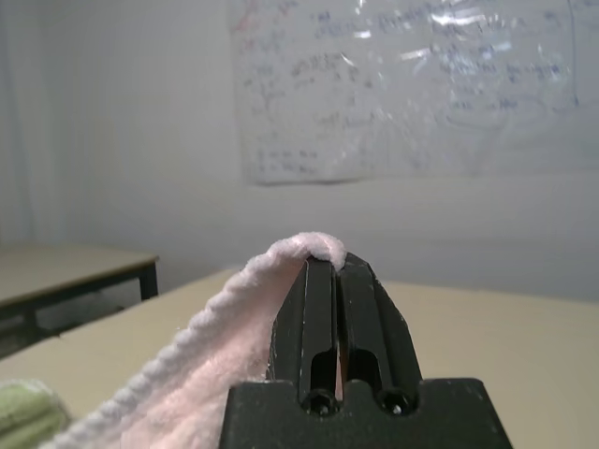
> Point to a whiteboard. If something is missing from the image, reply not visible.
x=412, y=84
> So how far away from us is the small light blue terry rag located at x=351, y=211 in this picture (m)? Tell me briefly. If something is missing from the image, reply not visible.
not visible
